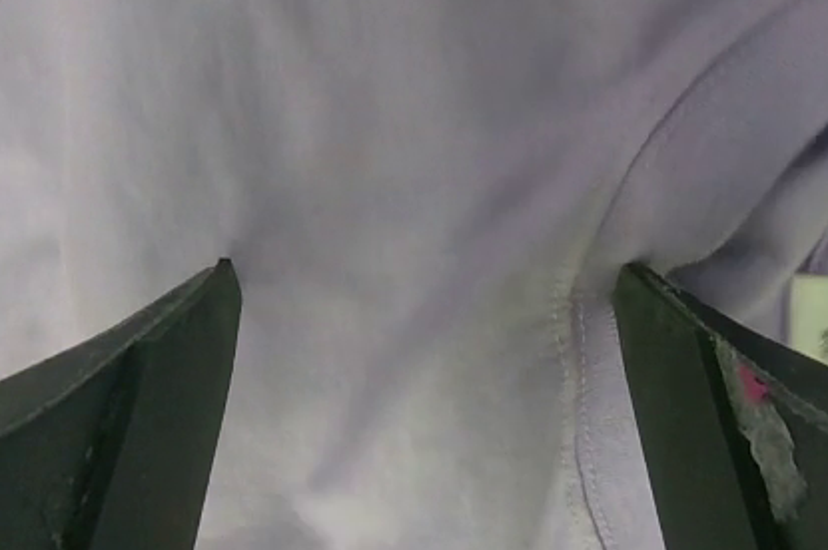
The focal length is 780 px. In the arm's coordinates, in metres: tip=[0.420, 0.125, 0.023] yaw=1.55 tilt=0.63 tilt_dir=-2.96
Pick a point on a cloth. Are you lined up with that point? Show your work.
Cloth: at (425, 6)
Spot straight below the gripper: (432, 271)
Gap right in the image ~ 0.000 m
Gap up in the image ~ 0.052 m
Image right, in the arm's axes = (cos(yaw), sin(yaw)) = (cos(1.55), sin(1.55)) = (0.021, 1.000)
Image up, in the arm's axes = (-sin(yaw), cos(yaw)) = (-1.000, 0.021)
Move = gap right * image right + gap up * image up = 0.000 * (0.021, 1.000) + 0.052 * (-1.000, 0.021) = (-0.052, 0.001) m
Target = tip + move = (0.420, 0.125) + (-0.052, 0.001) = (0.368, 0.126) m
Distance to move = sqrt((-0.052)**2 + 0.001**2) = 0.052 m
Lined up (within 0.02 m)? 0.052 >= 0.02, so no
